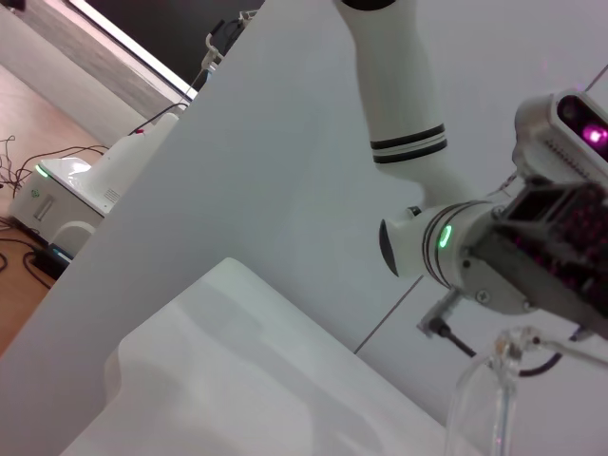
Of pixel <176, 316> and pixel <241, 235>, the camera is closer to pixel <176, 316>.
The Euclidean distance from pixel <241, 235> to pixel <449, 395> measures 35 centimeters.
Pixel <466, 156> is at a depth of 71 centimeters.
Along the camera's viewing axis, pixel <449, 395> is 77 centimeters out.
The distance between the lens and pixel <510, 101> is 70 centimeters.
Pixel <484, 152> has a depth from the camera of 71 centimeters.
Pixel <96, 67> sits 387 centimeters from the camera.
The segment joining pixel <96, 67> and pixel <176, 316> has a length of 381 centimeters.
